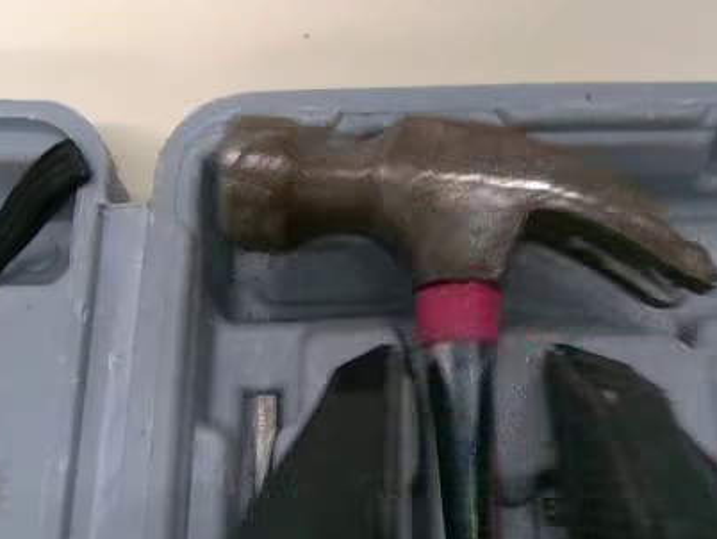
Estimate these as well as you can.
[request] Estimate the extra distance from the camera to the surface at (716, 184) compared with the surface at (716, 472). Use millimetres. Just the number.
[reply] 48
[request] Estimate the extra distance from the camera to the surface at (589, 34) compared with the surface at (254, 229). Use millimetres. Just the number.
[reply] 37
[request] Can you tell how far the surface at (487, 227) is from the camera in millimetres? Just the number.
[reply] 94
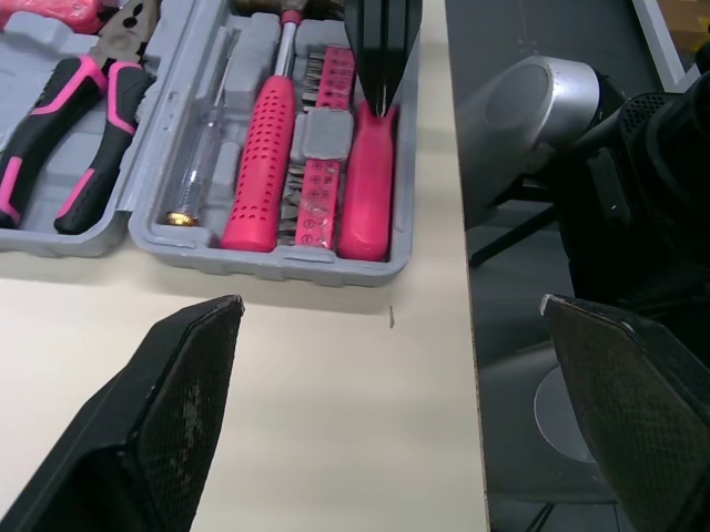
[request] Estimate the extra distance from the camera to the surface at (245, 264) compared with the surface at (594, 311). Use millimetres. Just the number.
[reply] 97
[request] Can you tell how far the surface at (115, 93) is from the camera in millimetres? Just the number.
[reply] 213
